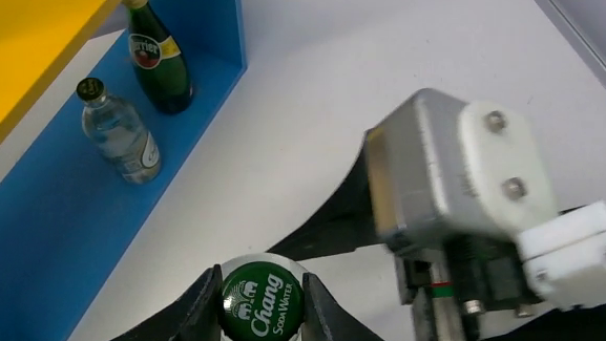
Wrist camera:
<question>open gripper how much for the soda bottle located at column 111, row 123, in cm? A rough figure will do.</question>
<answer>Approximately 6 cm</answer>
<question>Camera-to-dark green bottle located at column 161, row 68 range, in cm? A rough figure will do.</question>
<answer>Approximately 50 cm</answer>
